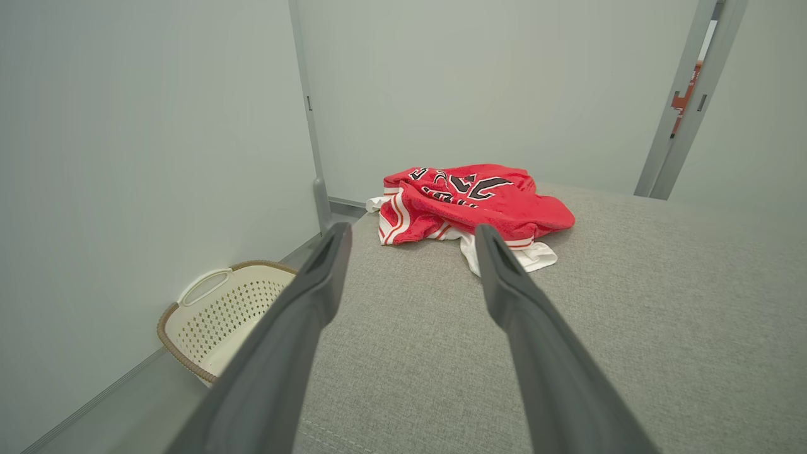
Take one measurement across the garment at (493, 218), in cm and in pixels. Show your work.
Real size ≈ 23.9 cm
Edge pixels: (380, 224), (572, 214)
Size in the image = √((572 - 380)² + (224 - 214)²) = 192 px
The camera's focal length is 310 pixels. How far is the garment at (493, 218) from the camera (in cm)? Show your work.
Depth = focal length · real size / size in the image = 310 · 23.9 / 192 = 38.6 cm
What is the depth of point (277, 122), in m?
0.691
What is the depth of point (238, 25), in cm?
55.8
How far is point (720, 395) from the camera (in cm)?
20.6
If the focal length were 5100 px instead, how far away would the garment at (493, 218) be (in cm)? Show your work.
Depth = focal length · real size / size in the image = 5100 · 23.9 / 192 = 634.8 cm
